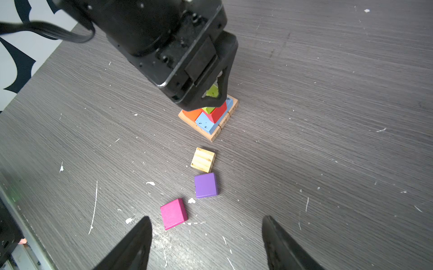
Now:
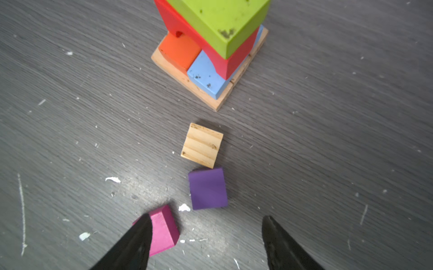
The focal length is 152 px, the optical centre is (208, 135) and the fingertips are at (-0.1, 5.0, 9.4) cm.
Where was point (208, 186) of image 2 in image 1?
[205, 183]
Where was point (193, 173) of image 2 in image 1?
[197, 176]
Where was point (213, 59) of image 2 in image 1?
[206, 114]
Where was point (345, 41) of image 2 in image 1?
[283, 102]
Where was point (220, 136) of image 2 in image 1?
[213, 154]
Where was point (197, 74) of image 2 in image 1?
[200, 122]
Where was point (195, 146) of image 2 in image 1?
[198, 160]
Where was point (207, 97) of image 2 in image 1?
[206, 133]
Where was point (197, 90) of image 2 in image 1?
[201, 130]
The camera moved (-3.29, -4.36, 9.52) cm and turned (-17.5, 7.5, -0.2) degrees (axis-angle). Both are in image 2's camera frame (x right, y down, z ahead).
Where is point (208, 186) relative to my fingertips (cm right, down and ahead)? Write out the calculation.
Same point in image 1: (205, 183)
Lens distortion: small
Corrected for the turn = (205, 183) rotated by (17.5, -7.5, 0.2) degrees = (185, 135)
Parallax in y = 135 - 186 = -51 px
Pixels from centre = 135 - 135 = 0 px
Depth = (focal length * move down - pixels from centre * move ahead) / parallax = (152 * (-4.36) - 0 * 9.52) / (-51) = (-662.72 - 0) / (-51) = -662.72 / (-51) = 13.0 cm
Right of the camera ~ 0.1 cm
Down from the camera ~ 4.1 cm
Offset = (right, down, depth) - fingertips = (0.1, 4.1, 13.0) - (-0.1, 5.0, 9.4) = (0.2, -0.9, 3.6) cm
Would closing now pinch that exact spot? no
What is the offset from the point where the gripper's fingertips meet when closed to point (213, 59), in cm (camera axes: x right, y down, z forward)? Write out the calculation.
Same point in image 1: (206, 114)
Lens distortion: small
Corrected for the turn = (206, 114) rotated by (17.5, -7.5, 0.2) degrees = (185, 62)
Parallax in x = 185 - 213 = -28 px
Pixels from centre = 185 - 208 = -23 px
Depth = (focal length * move right - pixels from centre * move ahead) / parallax = (152 * (-3.29) - (-23) * 9.52) / (-28) = (-500.08 - (-218.96)) / (-28) = -281.12 / (-28) = 10.0 cm
Right of the camera ~ 0.4 cm
Down from the camera ~ -4.7 cm
Offset = (right, down, depth) - fingertips = (0.4, -4.7, 10.0) - (-0.1, 5.0, 9.4) = (0.5, -9.7, 0.6) cm
Would closing now pinch that exact spot? no
